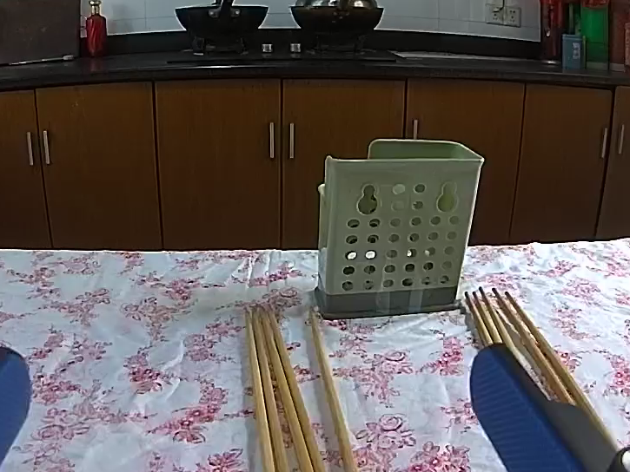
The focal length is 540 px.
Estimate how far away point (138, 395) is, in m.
0.34
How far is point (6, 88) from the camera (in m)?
1.46
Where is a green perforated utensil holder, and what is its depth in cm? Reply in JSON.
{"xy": [397, 208], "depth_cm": 40.4}
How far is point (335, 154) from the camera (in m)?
1.54
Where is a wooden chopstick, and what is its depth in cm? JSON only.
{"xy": [325, 369], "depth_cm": 35.7}
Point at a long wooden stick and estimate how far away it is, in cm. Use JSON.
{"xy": [257, 389], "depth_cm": 33.7}
